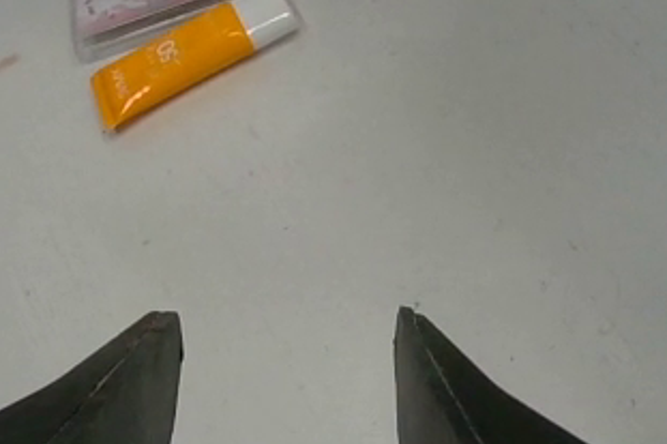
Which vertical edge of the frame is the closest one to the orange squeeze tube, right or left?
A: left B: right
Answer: A
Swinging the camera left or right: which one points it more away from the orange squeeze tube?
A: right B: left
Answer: A
